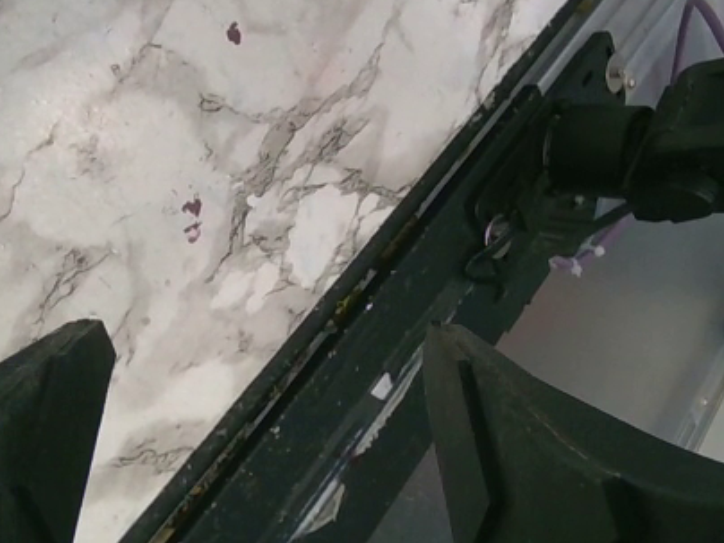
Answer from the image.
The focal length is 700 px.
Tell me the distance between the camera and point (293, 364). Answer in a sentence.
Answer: Point (293, 364) sits about 374 mm away.
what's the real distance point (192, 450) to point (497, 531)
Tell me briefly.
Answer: Close to 256 mm.
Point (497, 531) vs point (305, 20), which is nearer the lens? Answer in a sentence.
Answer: Point (497, 531) is the nearer one.
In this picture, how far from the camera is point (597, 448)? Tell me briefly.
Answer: Looks like 84 mm.
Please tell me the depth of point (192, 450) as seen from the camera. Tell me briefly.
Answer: Estimated at 335 mm.
